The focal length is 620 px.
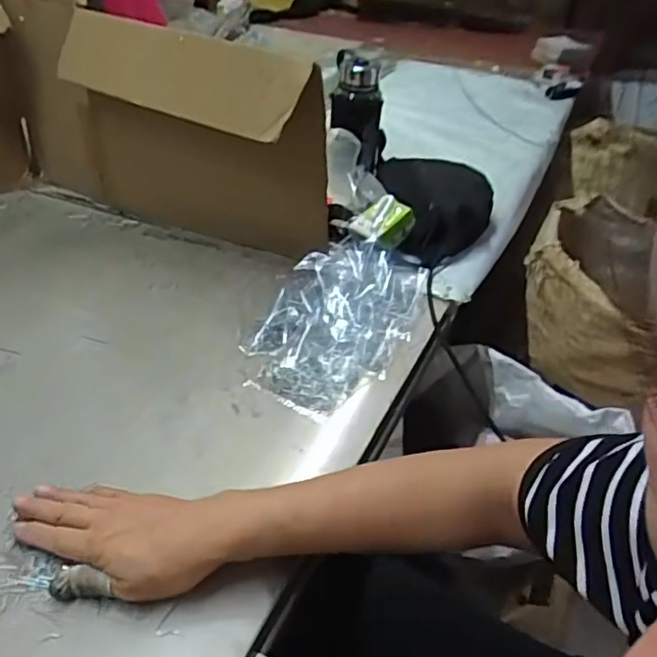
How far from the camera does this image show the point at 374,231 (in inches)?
32.06

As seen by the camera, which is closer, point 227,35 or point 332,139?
point 332,139

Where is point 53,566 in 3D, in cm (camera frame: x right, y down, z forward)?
(-19.8, 17.2, 44.5)

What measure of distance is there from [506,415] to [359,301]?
0.28 m

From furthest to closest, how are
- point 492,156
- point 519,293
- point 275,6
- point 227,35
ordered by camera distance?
point 275,6, point 227,35, point 492,156, point 519,293

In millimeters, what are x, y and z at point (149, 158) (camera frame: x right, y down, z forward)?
(-235, -223, 811)

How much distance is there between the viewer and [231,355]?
652 millimetres

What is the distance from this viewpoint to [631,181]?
163.4 centimetres

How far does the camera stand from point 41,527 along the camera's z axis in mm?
460

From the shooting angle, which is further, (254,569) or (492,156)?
(492,156)

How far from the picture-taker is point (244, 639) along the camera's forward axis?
16.31 inches

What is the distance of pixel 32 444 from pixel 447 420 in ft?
1.96

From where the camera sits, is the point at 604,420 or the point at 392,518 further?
the point at 604,420

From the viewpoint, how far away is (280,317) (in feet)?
2.26

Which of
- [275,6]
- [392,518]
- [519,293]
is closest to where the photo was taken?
[392,518]

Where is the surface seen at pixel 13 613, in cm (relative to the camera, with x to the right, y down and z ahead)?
(-21.5, 19.5, 42.2)

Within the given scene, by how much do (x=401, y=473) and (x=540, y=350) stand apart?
647 mm

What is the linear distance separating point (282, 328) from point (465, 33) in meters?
2.27

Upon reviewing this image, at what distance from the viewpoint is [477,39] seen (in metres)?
2.61

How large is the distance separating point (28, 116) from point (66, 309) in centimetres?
42.2

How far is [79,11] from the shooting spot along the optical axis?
773 mm

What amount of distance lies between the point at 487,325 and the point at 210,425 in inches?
26.28

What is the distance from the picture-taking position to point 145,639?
412 mm
